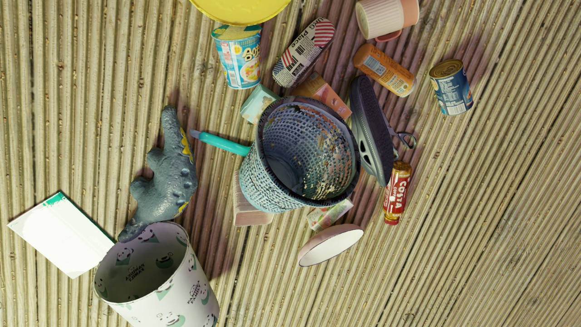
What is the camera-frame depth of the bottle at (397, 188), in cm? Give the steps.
Opposite edges: (402, 161), (390, 225)
Actual span across the line of sight ≈ 17.1 cm
Span in the image = √((402 - 390)² + (225 - 161)²) = 65 px
Focal length ≈ 420 px
Depth = focal length · actual span / span in the image = 420 · 17.1 / 65 = 110.5 cm
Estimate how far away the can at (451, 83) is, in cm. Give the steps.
Opposite edges: (443, 61), (459, 114)
Actual span across the line of sight ≈ 12.9 cm
Span in the image = √((459 - 443)² + (114 - 61)²) = 55 px
Depth = focal length · actual span / span in the image = 420 · 12.9 / 55 = 98.5 cm
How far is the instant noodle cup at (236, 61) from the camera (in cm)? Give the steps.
Opposite edges: (235, 25), (235, 89)
Actual span across the line of sight ≈ 12.8 cm
Span in the image = 89 - 25 = 64 px
Depth = focal length · actual span / span in the image = 420 · 12.8 / 64 = 84.0 cm
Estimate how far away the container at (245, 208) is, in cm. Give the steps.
Opposite edges: (238, 170), (238, 226)
Actual span across the line of sight ≈ 13.1 cm
Span in the image = 226 - 170 = 56 px
Depth = focal length · actual span / span in the image = 420 · 13.1 / 56 = 98.2 cm
